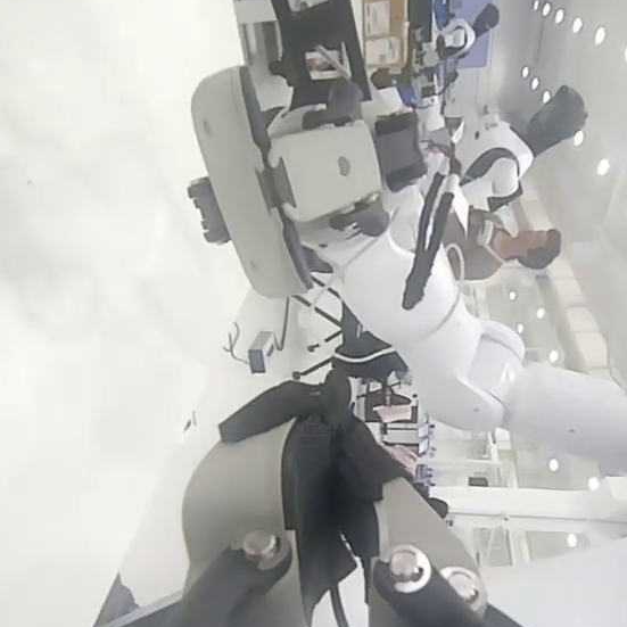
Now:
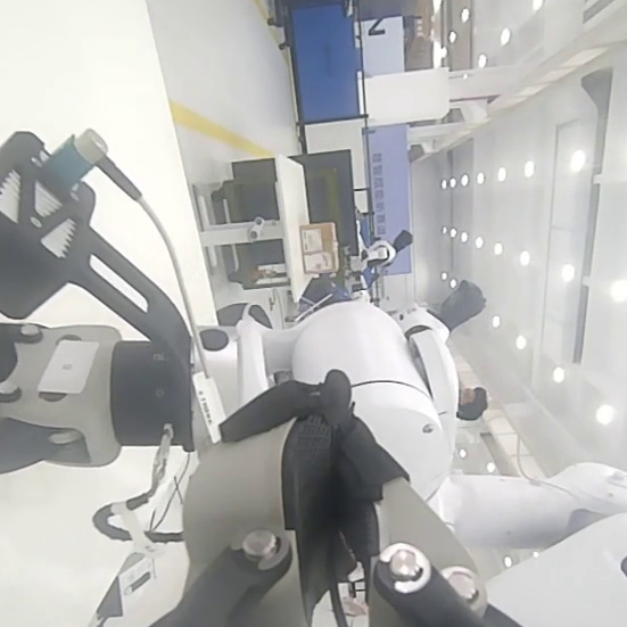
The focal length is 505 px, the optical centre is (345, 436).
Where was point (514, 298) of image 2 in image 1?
[607, 107]
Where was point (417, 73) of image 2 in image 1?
out of view
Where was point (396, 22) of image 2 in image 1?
out of view
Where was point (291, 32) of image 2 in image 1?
out of view
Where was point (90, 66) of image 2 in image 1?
out of view
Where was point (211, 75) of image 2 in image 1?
out of view
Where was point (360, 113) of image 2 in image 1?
out of view
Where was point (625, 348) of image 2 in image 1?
out of view
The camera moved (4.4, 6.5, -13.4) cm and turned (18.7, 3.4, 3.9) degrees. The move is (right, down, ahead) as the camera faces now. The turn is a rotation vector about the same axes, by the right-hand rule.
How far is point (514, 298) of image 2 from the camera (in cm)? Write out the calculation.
Same point in image 1: (607, 107)
Lens distortion: small
With the camera's turn undone = (607, 107) rotated by (-18.7, -3.4, -3.9) degrees = (523, 299)
Disparity in x = 523 − 514 = 9 px, too small to triangulate
Estimated depth ≈ 669.9 cm
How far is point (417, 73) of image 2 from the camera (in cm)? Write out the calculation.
Same point in image 1: out of view, so can't triangulate
Estimated depth ≈ 572.5 cm
